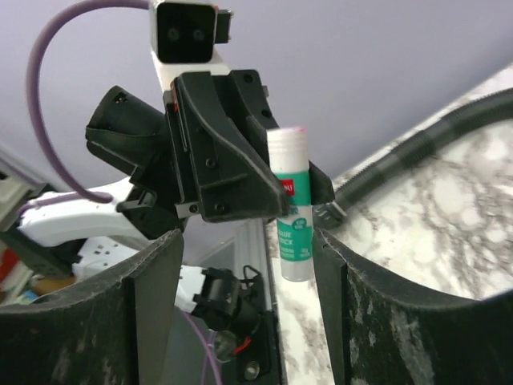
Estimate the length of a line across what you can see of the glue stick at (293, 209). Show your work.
Physical size ~ 7.7 cm
Edge pixels: (286, 128), (300, 281)
Size in the image = sqrt((300 - 286)**2 + (281 - 128)**2) = 154 px
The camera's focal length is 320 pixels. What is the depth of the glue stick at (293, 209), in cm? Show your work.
Depth = focal length * physical size / size in the image = 320 * 7.7 / 154 = 16.0 cm
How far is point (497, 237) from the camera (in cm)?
40.9
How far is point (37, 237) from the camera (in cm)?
41.5
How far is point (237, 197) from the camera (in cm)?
18.2
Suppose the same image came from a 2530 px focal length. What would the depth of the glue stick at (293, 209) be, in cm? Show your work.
Depth = focal length * physical size / size in the image = 2530 * 7.7 / 154 = 126.5 cm
